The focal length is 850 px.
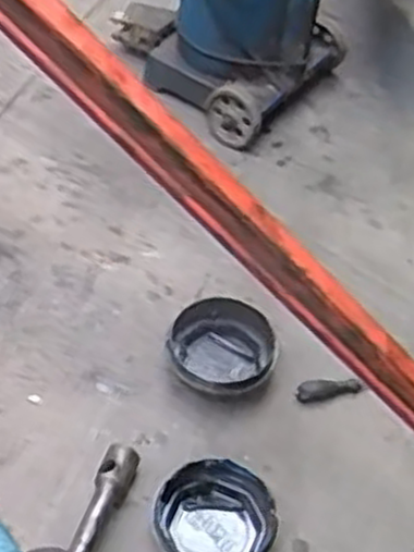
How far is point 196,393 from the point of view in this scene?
1.260 meters

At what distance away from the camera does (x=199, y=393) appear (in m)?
1.264

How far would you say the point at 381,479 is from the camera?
1.183 m

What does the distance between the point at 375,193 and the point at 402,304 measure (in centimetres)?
27.9

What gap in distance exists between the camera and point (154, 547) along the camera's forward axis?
3.560 feet

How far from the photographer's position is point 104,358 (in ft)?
4.259

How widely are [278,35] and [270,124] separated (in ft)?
0.515

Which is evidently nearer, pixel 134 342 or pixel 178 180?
pixel 178 180

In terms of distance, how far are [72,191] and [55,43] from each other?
77.5cm

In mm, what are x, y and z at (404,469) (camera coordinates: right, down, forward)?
(279, 273, 1190)

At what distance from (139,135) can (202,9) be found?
84.6cm

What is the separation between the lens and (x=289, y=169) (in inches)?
62.82

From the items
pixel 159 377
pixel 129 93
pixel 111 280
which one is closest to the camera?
pixel 129 93

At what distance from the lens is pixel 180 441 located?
3.994ft

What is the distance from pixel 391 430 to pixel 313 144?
632 millimetres

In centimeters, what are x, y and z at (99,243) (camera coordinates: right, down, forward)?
(-18.3, -5.4, 144.7)

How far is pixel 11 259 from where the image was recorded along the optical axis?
1.406 metres

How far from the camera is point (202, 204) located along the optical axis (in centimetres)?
81.9

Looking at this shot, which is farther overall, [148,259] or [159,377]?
[148,259]

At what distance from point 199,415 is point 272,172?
548 mm

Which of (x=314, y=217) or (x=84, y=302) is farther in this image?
(x=314, y=217)

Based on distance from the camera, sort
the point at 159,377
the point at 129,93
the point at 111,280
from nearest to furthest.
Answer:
the point at 129,93 < the point at 159,377 < the point at 111,280

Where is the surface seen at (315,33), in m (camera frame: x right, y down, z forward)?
(0.207, -0.465, 1.732)
